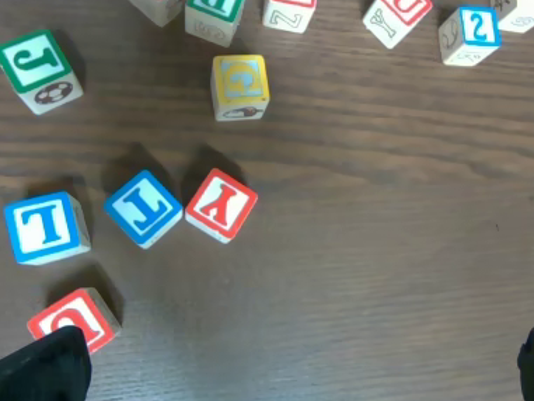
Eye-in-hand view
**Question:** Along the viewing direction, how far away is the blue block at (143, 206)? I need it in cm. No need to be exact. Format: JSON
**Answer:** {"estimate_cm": 24}

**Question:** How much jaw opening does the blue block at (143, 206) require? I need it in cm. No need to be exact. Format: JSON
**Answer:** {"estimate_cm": 3}

